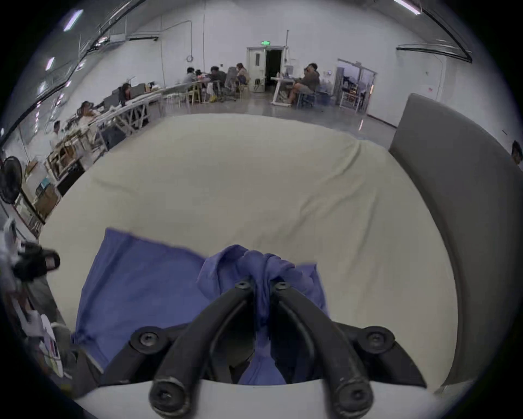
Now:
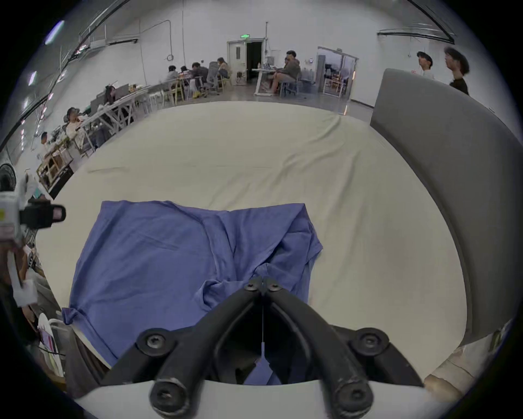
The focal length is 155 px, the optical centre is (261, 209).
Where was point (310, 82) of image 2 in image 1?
[328, 94]
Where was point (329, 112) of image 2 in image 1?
[349, 137]
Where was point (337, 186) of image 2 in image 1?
[354, 239]
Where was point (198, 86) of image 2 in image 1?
[216, 90]
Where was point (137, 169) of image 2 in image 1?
[144, 191]
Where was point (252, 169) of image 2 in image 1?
[267, 213]
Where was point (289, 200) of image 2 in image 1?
[304, 258]
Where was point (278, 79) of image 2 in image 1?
[296, 89]
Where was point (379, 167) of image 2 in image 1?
[397, 210]
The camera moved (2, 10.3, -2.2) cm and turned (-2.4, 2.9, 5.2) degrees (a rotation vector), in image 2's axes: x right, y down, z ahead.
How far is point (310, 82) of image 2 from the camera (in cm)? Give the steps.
Same point in image 1: (328, 94)
Lens distortion: too large to triangulate
Estimated depth ≈ 404.7 cm
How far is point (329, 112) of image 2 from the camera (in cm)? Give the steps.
Same point in image 1: (349, 137)
Lens distortion: too large to triangulate
Estimated depth ≈ 91.1 cm
